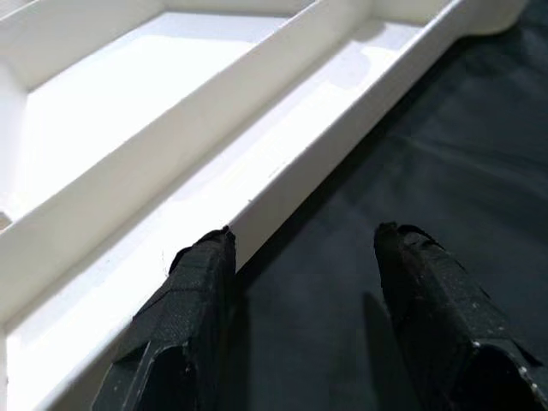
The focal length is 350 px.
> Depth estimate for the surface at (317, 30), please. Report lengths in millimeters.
Roughly 197 mm from the viewpoint.
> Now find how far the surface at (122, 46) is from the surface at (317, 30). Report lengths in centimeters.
That's roughly 19.5 cm.
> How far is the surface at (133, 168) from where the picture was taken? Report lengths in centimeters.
I'd say 14.8 cm.
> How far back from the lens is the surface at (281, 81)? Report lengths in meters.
The surface at (281, 81) sits about 0.193 m away.
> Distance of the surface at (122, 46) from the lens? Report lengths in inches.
Roughly 11.9 in from the viewpoint.
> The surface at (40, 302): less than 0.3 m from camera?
yep
